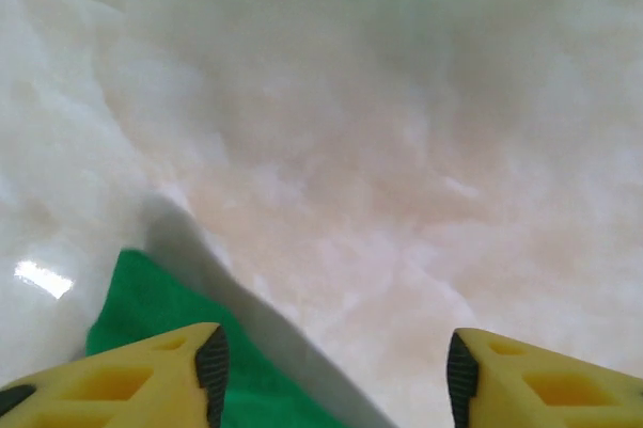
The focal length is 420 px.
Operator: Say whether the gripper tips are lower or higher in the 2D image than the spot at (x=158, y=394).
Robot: higher
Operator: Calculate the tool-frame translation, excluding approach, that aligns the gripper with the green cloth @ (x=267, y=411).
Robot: 2.5 cm left / 6.6 cm down
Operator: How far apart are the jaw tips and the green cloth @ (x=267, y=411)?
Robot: approx 7.7 cm
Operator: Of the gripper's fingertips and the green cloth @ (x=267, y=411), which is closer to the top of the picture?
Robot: the gripper's fingertips
